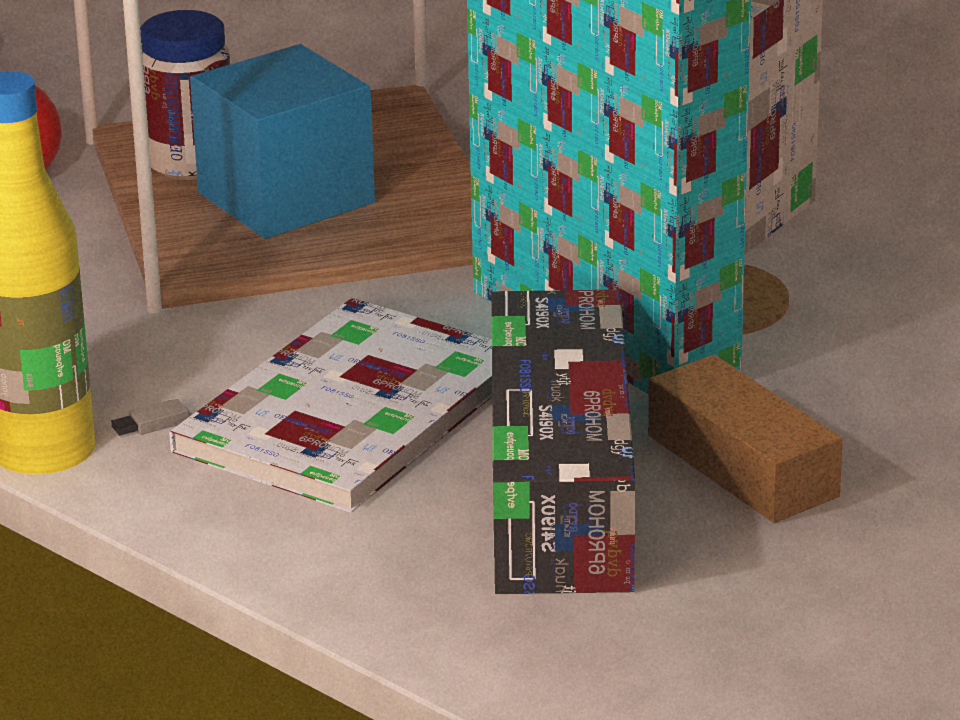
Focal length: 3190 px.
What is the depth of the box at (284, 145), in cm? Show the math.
Actual size ≈ 12.3 cm
Endpoints: (278, 50), (290, 230)
Apparent size = √((290 - 278)² + (230 - 50)²) = 180 px
Distance from the camera = focal length · actual size / apparent size = 3190 · 12.3 / 180 = 218.0 cm
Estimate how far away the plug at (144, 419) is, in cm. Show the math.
Actual size ≈ 4.4 cm
Endpoints: (113, 428), (186, 409)
Apparent size = √((186 - 113)² + (428 - 409)²) = 75 px
Distance from the camera = focal length · actual size / apparent size = 3190 · 4.4 / 75 = 187.1 cm
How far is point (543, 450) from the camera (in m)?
1.694
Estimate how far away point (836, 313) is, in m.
1.965
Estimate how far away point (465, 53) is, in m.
2.309
